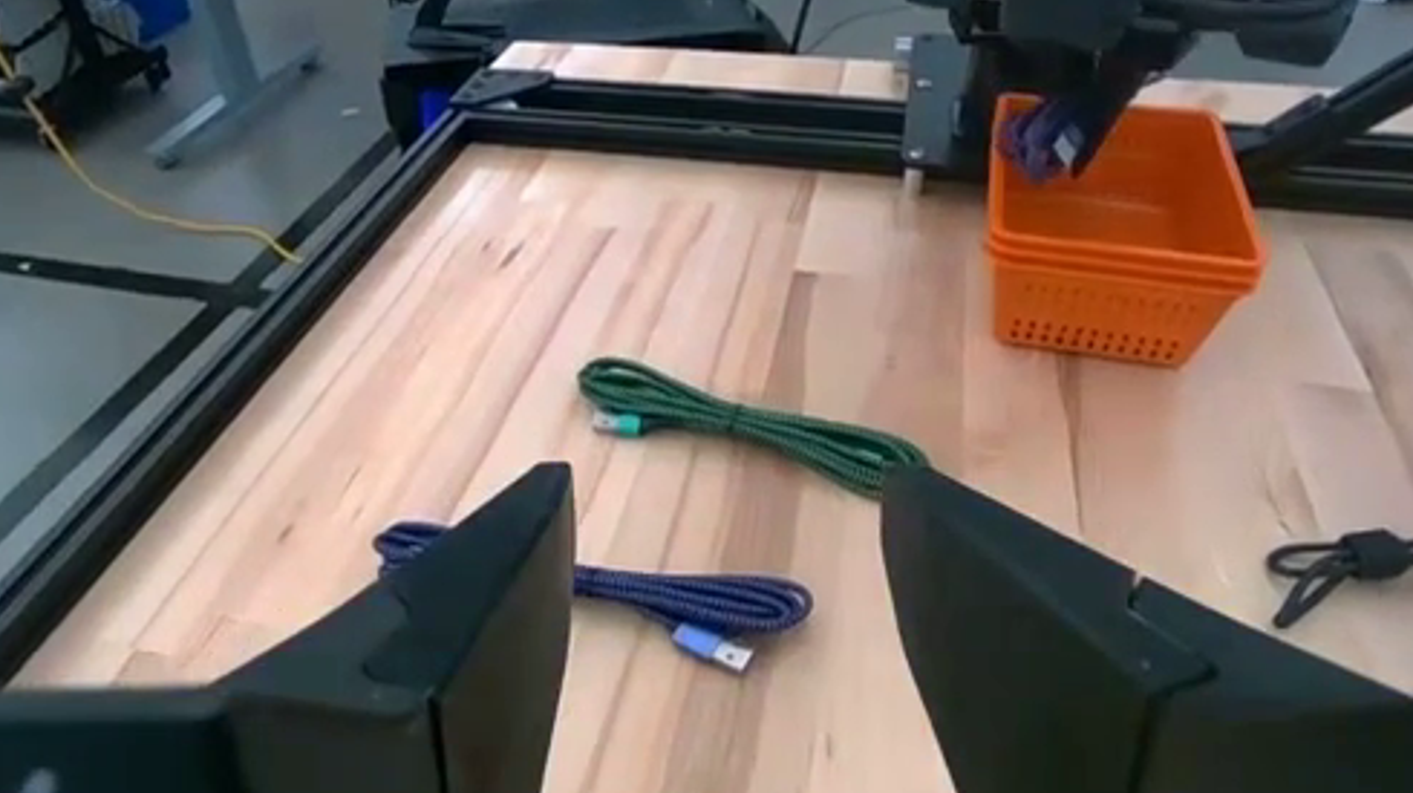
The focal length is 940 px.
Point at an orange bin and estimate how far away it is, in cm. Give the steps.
Position in the image: (1126, 252)
Edges: (990, 236), (1258, 236)
Span in the image = 1258 - 990 = 268 px
Actual span ≈ 11.3 cm
Depth = focal length · actual span / span in the image = 940 · 11.3 / 268 = 39.6 cm
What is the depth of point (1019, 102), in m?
0.519
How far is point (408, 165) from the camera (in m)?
0.618
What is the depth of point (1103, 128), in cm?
44.3
